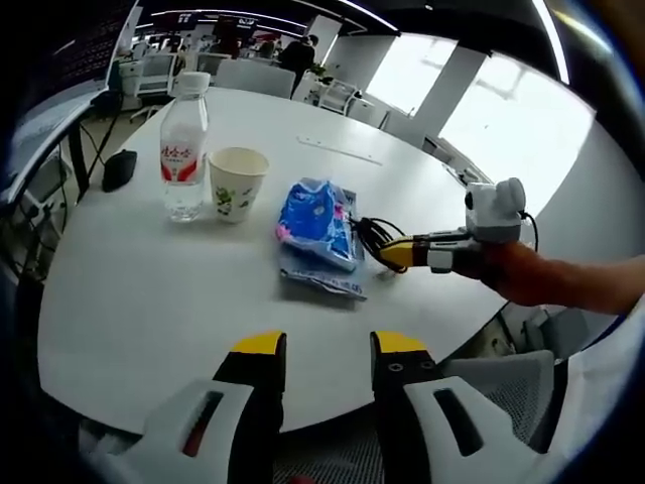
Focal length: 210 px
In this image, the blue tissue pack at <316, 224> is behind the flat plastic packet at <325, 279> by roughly 4.6 centimeters.
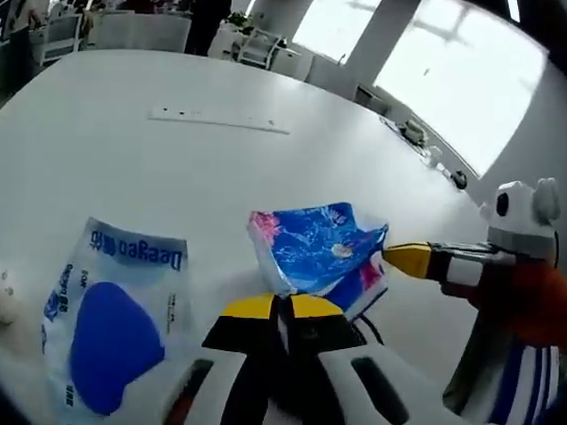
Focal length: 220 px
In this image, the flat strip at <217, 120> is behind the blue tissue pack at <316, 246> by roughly 21.2 centimeters.
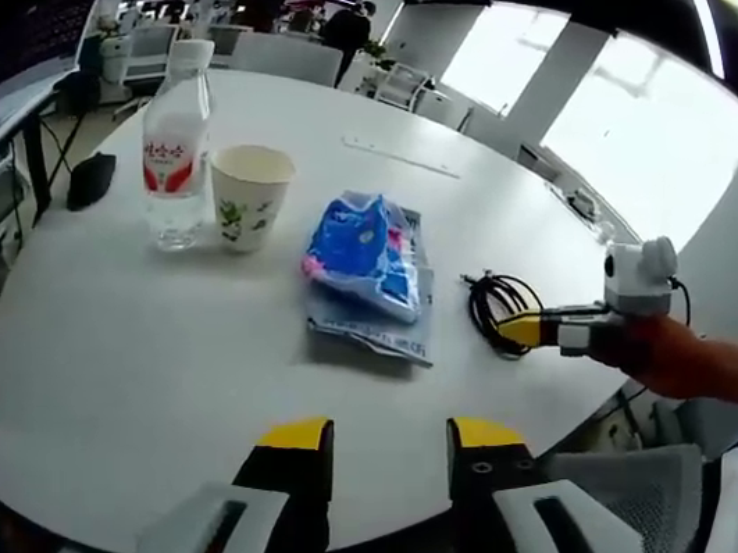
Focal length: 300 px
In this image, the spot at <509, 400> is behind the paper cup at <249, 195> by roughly 3.9 centimeters.
